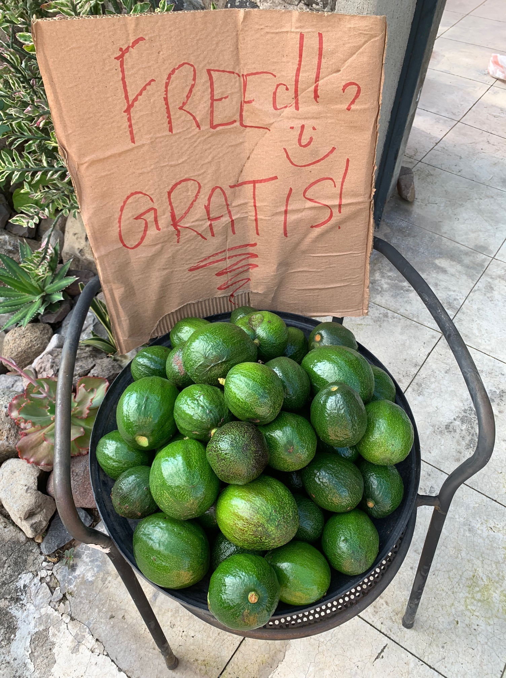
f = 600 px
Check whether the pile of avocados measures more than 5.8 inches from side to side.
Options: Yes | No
Yes
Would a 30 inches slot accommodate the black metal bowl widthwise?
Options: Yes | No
Yes
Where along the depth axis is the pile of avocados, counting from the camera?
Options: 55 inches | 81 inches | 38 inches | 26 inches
26 inches
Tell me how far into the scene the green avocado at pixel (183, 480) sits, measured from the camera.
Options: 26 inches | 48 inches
26 inches
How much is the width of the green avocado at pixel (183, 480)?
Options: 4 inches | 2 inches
4 inches
